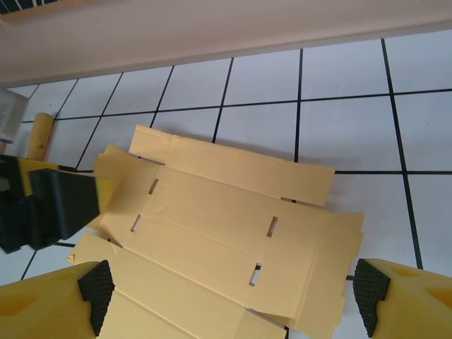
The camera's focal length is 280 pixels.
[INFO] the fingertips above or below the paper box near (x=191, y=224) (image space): below
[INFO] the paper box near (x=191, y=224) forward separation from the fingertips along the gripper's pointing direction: 16.9cm
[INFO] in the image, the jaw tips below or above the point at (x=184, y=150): below
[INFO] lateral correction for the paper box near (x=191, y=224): left
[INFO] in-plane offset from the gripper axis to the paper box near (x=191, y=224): left by 3.9cm and down by 10.6cm
